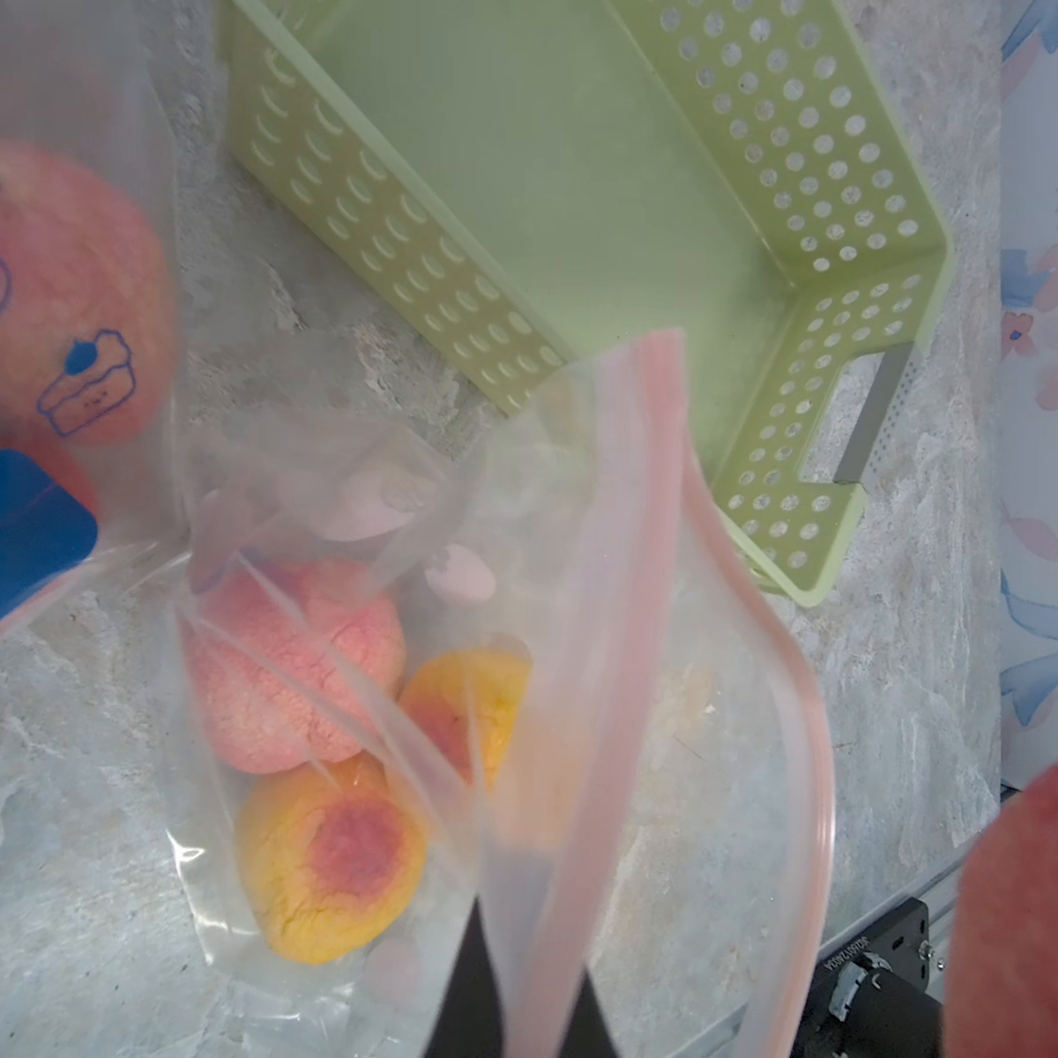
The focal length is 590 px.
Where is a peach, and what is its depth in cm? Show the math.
Pixel: (331, 843)
Endpoints: (294, 770), (367, 943)
Apparent size = √((367 - 294)² + (943 - 770)²) = 188 px
Actual size ≈ 5.6 cm
Distance from the camera = focal length · actual size / apparent size = 590 · 5.6 / 188 = 17.6 cm
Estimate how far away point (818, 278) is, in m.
0.359
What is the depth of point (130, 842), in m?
0.203
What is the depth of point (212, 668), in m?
0.177
